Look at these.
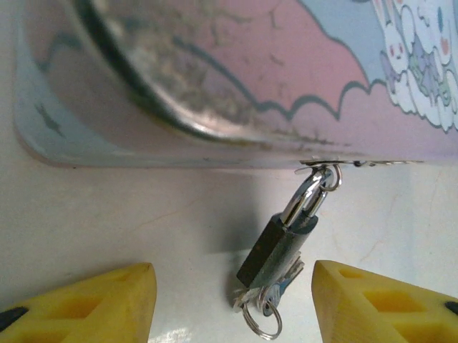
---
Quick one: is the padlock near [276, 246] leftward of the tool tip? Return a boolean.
False
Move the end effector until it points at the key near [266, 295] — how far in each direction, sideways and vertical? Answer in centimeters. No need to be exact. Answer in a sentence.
Go 1 cm to the right and 3 cm down.
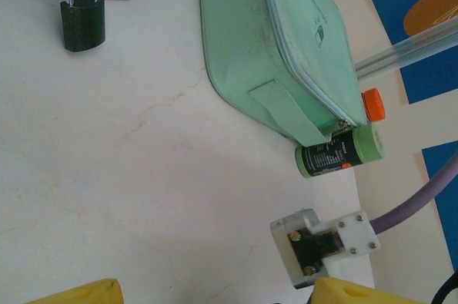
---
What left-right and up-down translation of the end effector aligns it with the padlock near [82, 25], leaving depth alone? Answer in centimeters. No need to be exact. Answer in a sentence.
Move 9 cm to the left and 8 cm up.
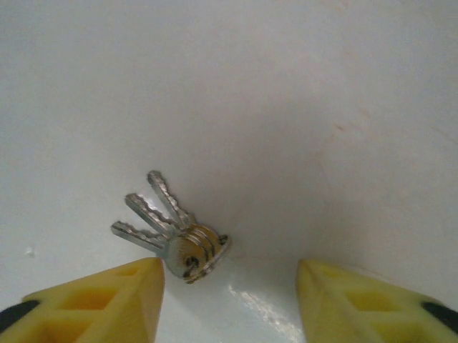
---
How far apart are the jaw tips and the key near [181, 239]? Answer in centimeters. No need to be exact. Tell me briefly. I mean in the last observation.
Around 2 cm to the key near [181, 239].
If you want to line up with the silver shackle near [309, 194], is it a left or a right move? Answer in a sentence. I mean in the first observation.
I'd say right.
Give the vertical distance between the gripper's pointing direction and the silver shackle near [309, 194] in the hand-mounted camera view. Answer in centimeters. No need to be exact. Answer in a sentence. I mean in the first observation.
Jog 2 cm up.
